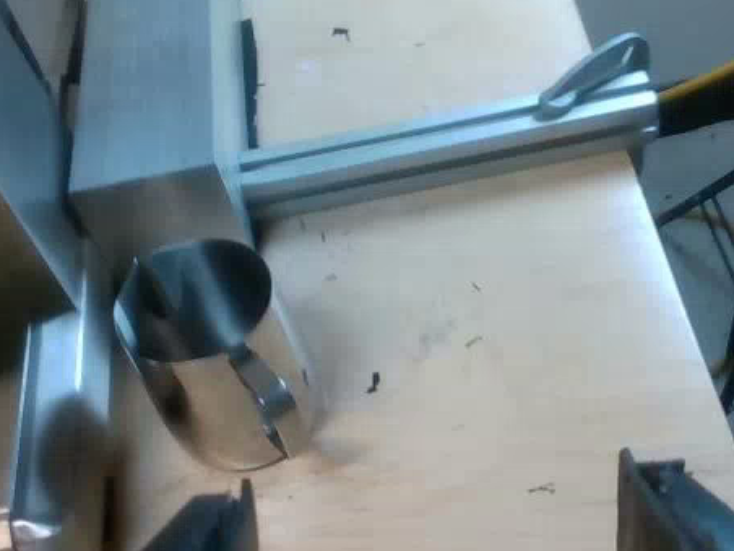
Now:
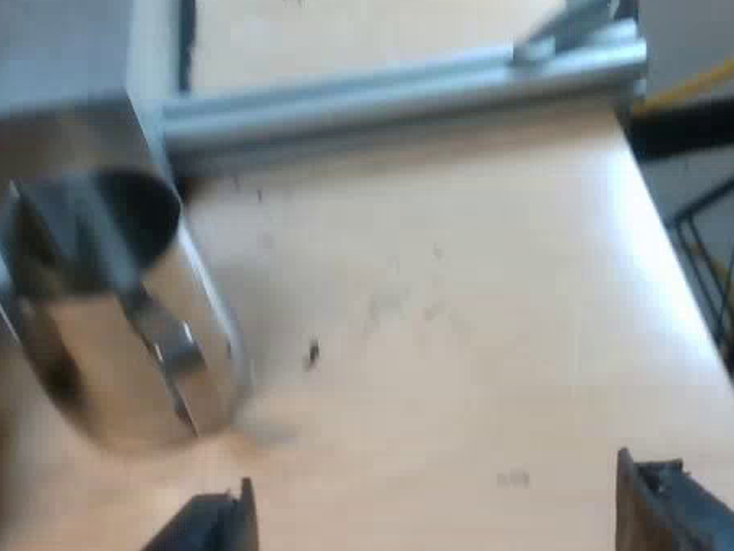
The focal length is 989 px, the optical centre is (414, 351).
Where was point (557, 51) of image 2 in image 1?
[577, 100]
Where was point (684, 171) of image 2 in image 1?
[711, 143]
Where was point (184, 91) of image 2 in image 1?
[254, 142]
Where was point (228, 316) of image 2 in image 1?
[306, 353]
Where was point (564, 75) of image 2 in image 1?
[583, 122]
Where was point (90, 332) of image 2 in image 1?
[203, 379]
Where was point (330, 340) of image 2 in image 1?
[388, 368]
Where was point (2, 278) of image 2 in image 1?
[130, 338]
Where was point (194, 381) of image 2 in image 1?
[286, 417]
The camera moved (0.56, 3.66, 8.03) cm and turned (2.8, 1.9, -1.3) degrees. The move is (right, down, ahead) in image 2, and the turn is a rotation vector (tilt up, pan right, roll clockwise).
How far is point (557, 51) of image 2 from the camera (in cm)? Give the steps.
In image 1: (577, 100)
Lens distortion: small
With the camera's turn undone = (577, 100) rotated by (-2.8, -1.9, 1.3) degrees = (547, 155)
Shift in y = 155 − 51 = 104 px
Pixels from centre = 155 − 351 = -196 px
Depth = (focal length × move down − pixels from centre × move ahead) / shift = (989 × 3.66 − (-196) × 8.03) / 104 = (3619.74 − (-1573.88)) / 104 = 5193.62 / 104 = 49.9 cm
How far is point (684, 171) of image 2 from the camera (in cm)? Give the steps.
In image 1: (711, 143)
Lens distortion: small
With the camera's turn undone = (711, 143) rotated by (-2.8, -1.9, 1.3) degrees = (677, 201)
Shift in y = 201 − 171 = 30 px
Pixels from centre = 201 − 351 = -150 px
Depth = (focal length × move down − pixels from centre × move ahead) / shift = (989 × 3.66 − (-150) × 8.03) / 30 = (3619.74 − (-1204.5)) / 30 = 4824.24 / 30 = 160.8 cm
